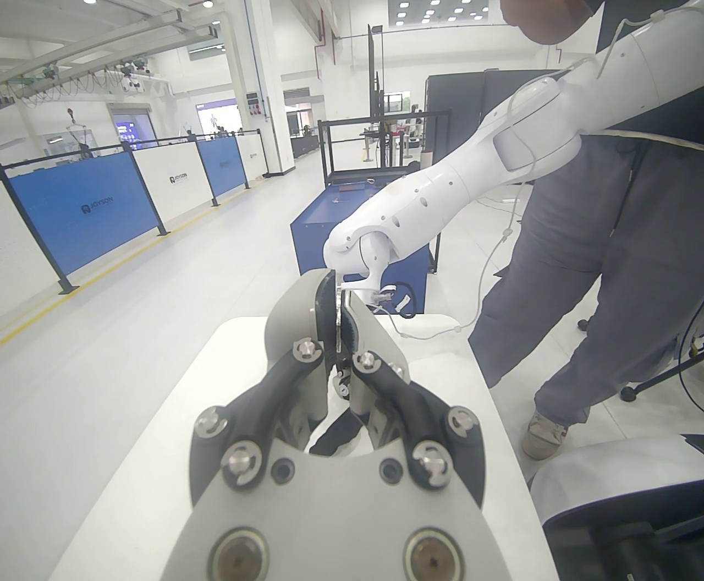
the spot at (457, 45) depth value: 502.2 centimeters.
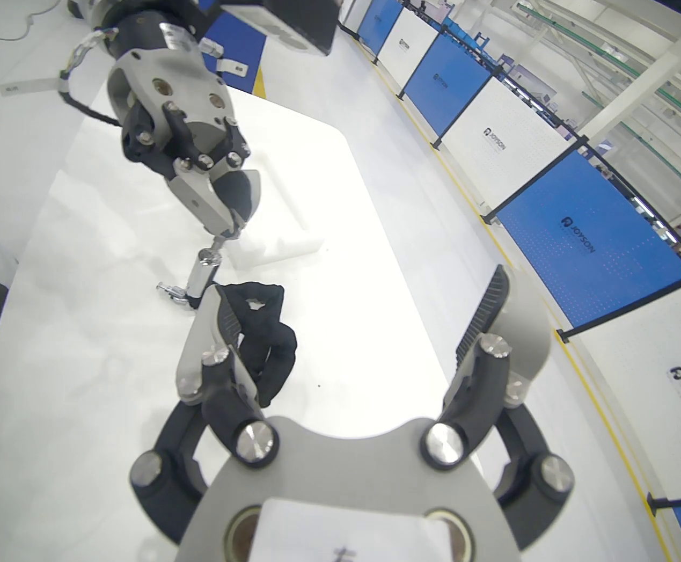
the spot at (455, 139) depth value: 334.8 centimeters.
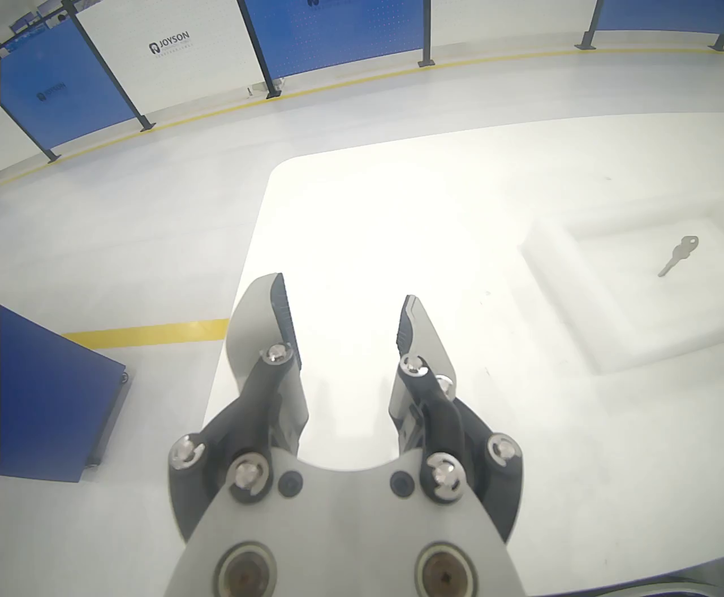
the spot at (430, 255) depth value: 33.3 centimeters.
